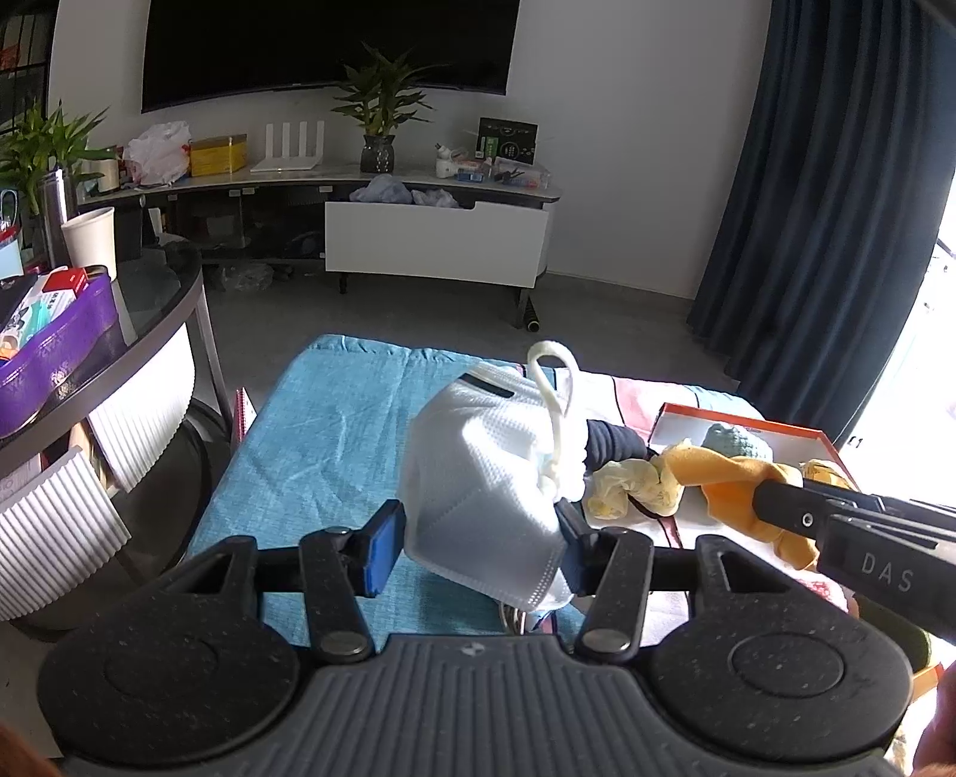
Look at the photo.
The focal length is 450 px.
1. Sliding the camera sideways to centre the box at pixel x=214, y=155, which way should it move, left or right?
left
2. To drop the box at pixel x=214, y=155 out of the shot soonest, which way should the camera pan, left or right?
right
